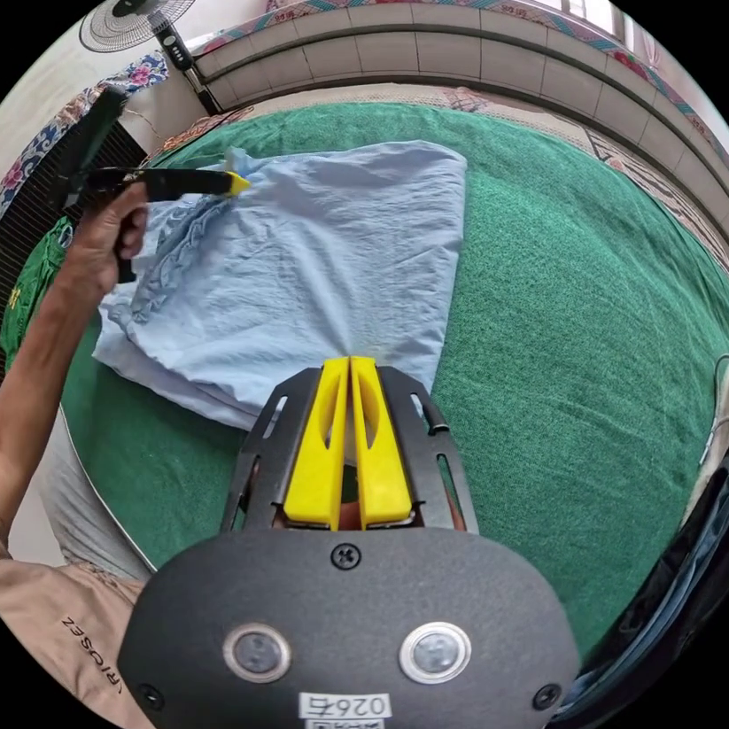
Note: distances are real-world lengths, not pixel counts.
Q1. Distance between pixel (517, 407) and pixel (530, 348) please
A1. 7.2cm

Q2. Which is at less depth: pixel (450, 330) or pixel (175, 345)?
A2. pixel (450, 330)

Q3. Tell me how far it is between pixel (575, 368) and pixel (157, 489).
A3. 64.2cm

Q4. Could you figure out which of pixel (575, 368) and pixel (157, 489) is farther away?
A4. pixel (157, 489)

